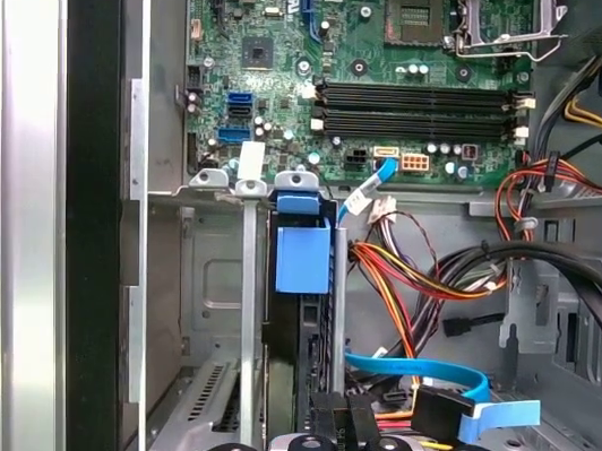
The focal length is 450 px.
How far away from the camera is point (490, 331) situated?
1.103 feet

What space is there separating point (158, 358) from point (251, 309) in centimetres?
11.0

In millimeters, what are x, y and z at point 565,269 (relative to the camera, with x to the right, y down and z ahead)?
(151, 25, 250)

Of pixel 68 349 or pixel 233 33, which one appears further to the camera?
pixel 233 33

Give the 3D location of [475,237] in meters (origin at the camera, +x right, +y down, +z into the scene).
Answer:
(0.132, 0.009, 0.333)

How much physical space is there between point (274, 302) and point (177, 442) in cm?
8.2

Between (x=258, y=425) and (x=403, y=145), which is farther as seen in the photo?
(x=403, y=145)

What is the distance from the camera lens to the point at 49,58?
0.33 meters

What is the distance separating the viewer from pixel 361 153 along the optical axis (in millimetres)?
312

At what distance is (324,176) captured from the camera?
32.0cm

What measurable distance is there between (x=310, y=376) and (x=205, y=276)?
0.552ft

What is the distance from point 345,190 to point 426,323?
0.11 meters

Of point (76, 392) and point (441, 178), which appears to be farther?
point (441, 178)

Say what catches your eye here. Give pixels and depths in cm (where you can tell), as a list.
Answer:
- blue cable [424,370]
- disk [301,259]: 17.8 cm

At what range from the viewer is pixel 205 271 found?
33.2cm

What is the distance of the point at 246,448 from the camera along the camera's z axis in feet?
0.35

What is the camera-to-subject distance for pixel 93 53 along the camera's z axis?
160mm

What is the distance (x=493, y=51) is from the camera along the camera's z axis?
12.48 inches
